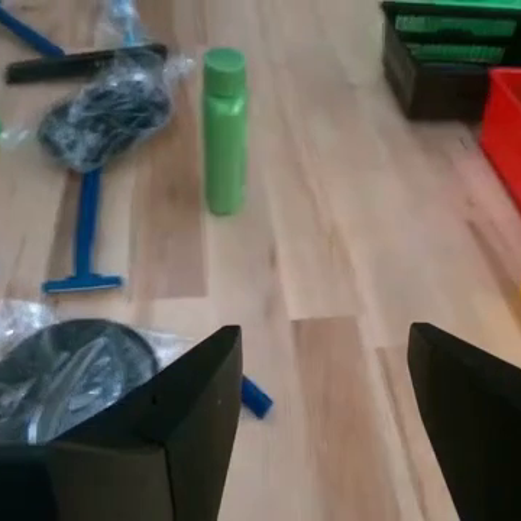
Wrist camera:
**Question:** hey, in this photo is the disc on the left or right side of the upright bottle?
a: left
b: right
**Answer:** a: left

**Question:** Is the upright bottle narrow enough for a parallel gripper with a 1.4 cm stroke?
a: Yes
b: No
**Answer:** b: No

**Question:** Which direction on screen, down or up, brings the upright bottle to the disc?
a: down
b: up
**Answer:** a: down

